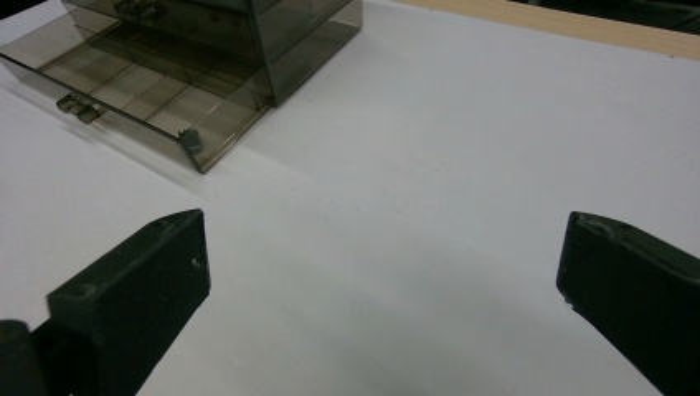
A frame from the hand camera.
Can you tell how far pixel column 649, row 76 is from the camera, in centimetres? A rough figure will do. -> The camera is separated from pixel column 649, row 76 by 27 centimetres.
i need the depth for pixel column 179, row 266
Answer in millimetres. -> From the viewpoint of this photo, pixel column 179, row 266 is 75 millimetres away.
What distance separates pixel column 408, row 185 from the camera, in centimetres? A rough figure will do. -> From where the picture was taken, pixel column 408, row 185 is about 21 centimetres away.
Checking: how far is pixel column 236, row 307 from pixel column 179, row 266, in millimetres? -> From pixel column 236, row 307 to pixel column 179, row 266 it is 106 millimetres.
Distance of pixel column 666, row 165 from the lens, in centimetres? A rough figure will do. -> Measured from the camera, pixel column 666, row 165 is 21 centimetres away.
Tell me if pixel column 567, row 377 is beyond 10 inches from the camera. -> no
